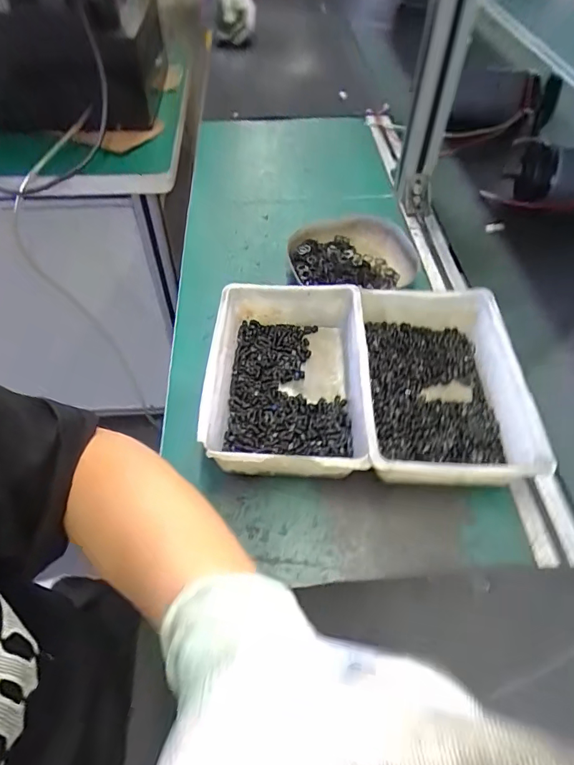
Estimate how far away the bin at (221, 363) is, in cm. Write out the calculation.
Edges: (283, 286), (284, 476)
True size ≈ 17.9 cm
Size in the image = √((284 - 283)² + (476 - 286)²) = 190 px
Focal length ≈ 460 px
Distance from the camera = focal length · true size / size in the image = 460 · 17.9 / 190 = 43.3 cm
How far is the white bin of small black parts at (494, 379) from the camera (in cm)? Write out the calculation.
Edges: (457, 292), (457, 485)
True size ≈ 17.8 cm
Size in the image = 485 - 292 = 193 px
Distance from the camera = focal length · true size / size in the image = 460 · 17.8 / 193 = 42.4 cm
